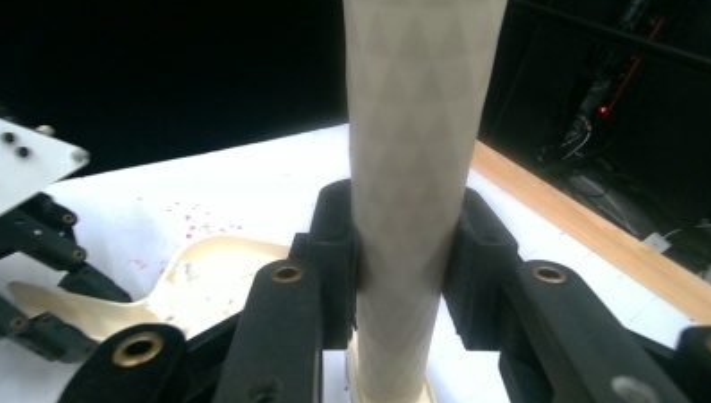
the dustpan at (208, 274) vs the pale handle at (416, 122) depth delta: 21 centimeters.
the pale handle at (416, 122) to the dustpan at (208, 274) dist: 25 centimeters.
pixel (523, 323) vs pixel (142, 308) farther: Pixel (142, 308).
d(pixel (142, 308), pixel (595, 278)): 36 centimeters.
